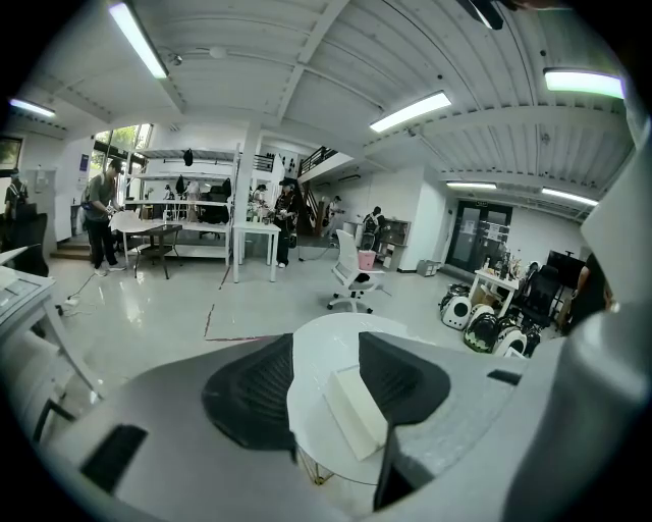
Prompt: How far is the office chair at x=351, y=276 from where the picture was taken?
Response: 145.5 cm

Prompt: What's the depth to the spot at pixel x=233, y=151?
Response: 187.7 cm

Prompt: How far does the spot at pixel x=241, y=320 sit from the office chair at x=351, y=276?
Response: 112.0 cm

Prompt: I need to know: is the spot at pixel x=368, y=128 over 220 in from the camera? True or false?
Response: False

